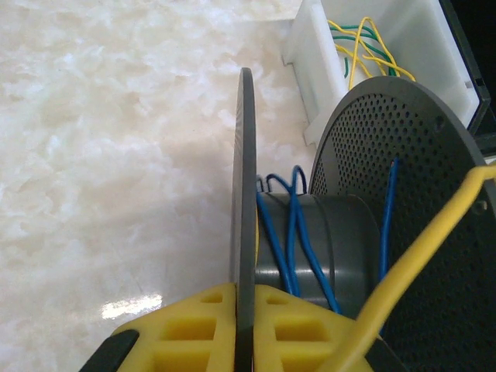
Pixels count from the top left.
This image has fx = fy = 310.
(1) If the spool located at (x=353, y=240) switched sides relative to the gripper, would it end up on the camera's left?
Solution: yes
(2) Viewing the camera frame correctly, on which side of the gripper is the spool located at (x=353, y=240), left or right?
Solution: right
